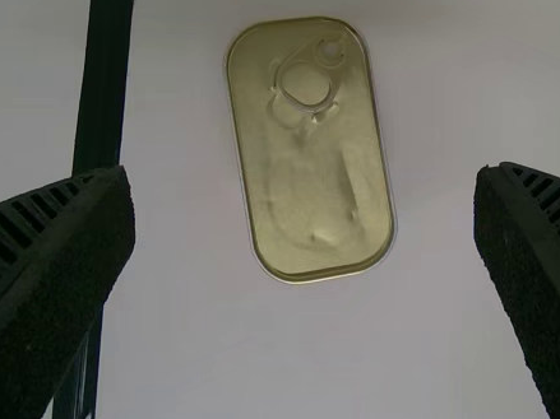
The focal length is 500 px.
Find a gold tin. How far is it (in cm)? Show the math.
Position in the image: (297, 74)
Endpoints: (289, 20), (330, 276)
Size in pixels = √((330 − 289)² + (276 − 20)²) = 259 px
Real size ≈ 9.9 cm
Depth = focal length × real size ÷ size in pixels = 500 × 9.9 ÷ 259 = 19.1 cm
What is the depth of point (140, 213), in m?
0.228
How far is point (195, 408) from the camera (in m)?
0.230
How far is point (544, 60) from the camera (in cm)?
25.5
